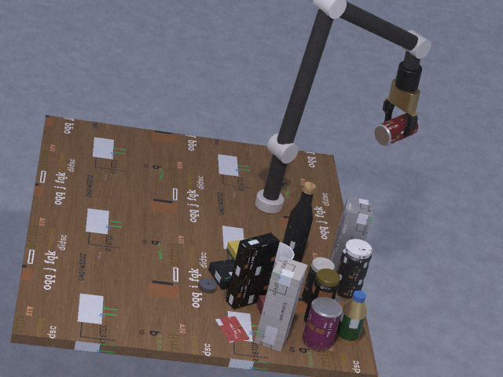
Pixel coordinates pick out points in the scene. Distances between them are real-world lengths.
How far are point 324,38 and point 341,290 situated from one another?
0.63m

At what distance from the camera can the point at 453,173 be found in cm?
561.4

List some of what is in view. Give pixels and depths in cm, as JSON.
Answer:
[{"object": "box", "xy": [222, 272], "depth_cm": 315.0}]

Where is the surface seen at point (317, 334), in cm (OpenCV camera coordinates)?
(15.4, 34.1, 298.1)

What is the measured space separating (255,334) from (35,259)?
0.56 metres

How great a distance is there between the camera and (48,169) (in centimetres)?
342.4

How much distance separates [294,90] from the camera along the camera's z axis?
3.29 metres

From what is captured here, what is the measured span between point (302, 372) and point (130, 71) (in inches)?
121.26

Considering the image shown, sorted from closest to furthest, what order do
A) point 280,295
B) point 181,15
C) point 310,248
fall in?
point 280,295 → point 310,248 → point 181,15

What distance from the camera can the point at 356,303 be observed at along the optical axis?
9.834 ft

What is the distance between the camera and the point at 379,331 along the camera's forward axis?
14.979 feet

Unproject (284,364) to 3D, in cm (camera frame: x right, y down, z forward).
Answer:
(7.7, 40.6, 294.8)

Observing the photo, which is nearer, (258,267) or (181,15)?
(258,267)

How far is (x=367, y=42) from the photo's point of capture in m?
6.56

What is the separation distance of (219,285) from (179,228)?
249 millimetres

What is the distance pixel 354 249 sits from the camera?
3143mm

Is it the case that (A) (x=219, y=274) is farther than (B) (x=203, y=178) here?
No

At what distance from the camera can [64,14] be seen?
615.2cm
